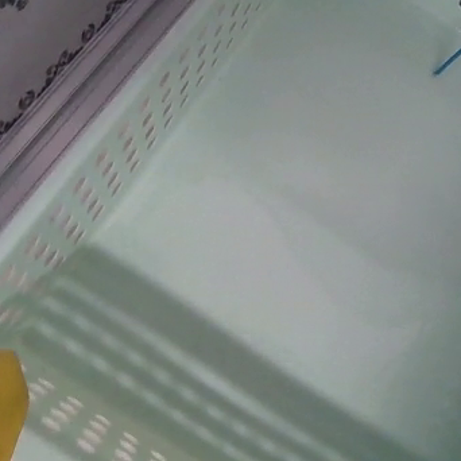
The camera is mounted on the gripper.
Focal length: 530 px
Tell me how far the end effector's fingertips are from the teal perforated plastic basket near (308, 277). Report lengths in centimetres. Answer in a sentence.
It's 20 centimetres.

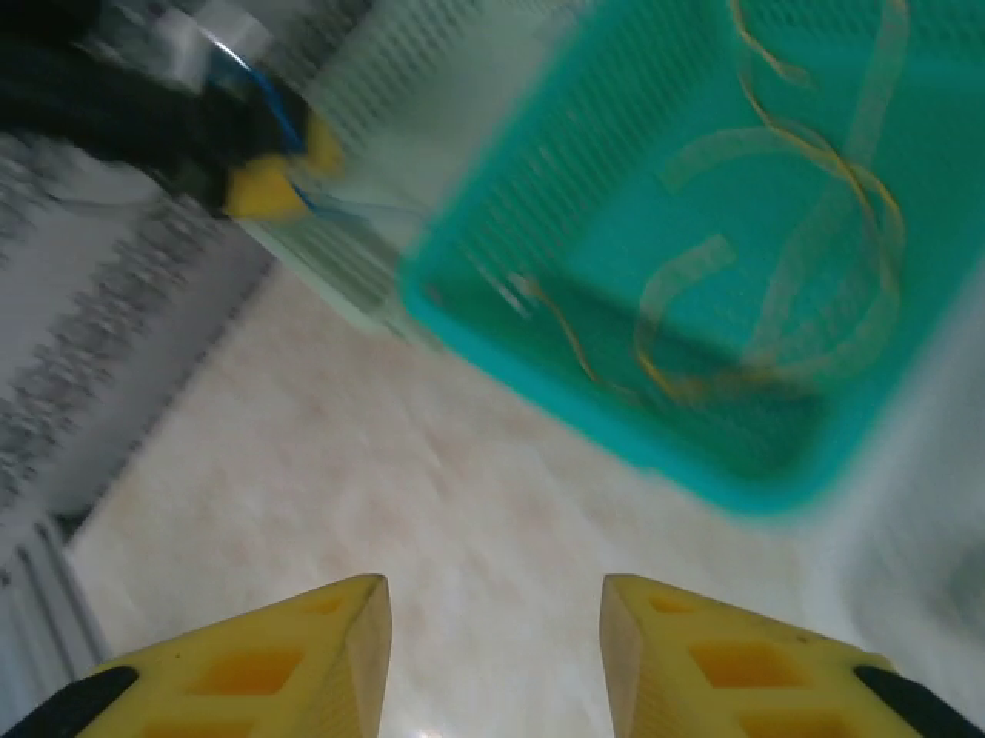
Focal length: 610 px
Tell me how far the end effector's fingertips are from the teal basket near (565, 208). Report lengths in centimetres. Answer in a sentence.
It's 36 centimetres.

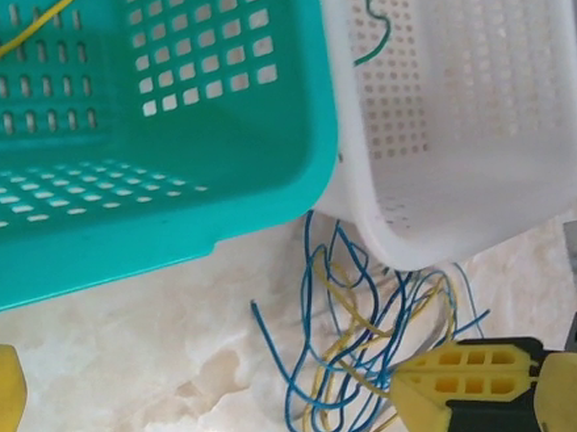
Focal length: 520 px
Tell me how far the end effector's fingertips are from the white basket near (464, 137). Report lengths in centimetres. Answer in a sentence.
It's 36 centimetres.

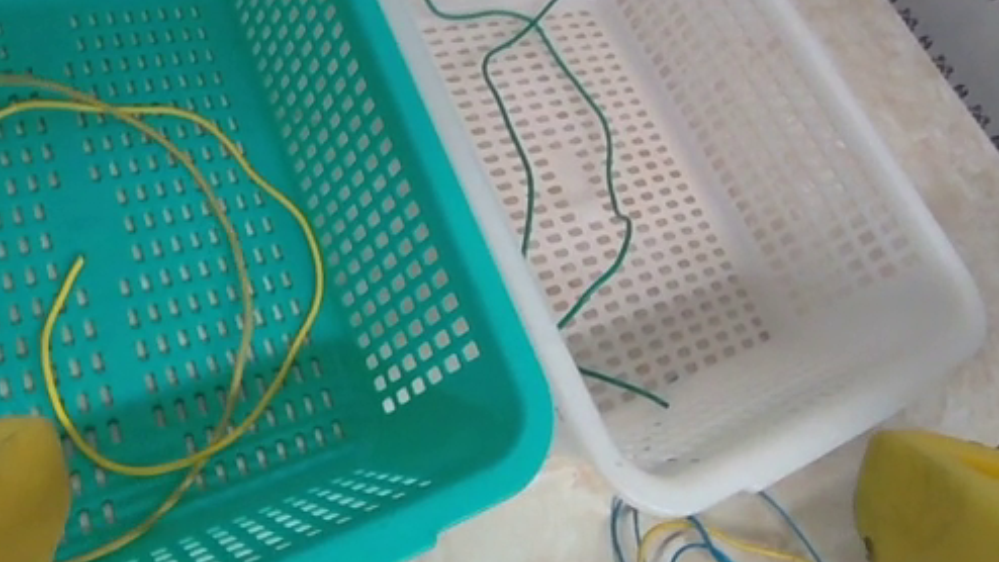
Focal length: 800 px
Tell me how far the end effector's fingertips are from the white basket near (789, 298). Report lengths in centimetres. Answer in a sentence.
It's 44 centimetres.

